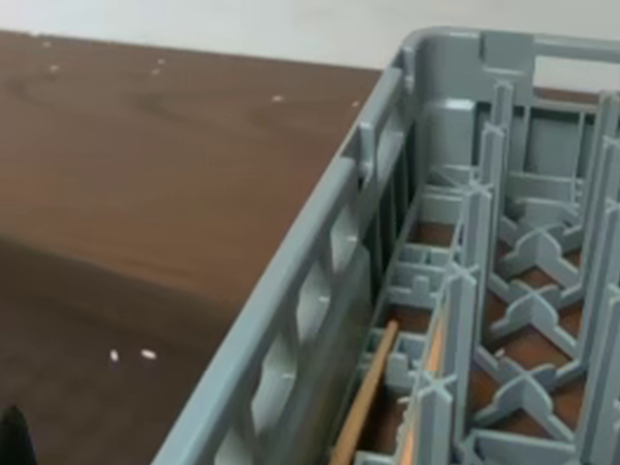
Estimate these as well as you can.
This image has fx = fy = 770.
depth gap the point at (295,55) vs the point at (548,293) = 30.0 centimeters
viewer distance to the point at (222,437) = 20.0 centimeters
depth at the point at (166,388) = 33.9 centimeters
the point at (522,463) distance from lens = 28.5 centimeters
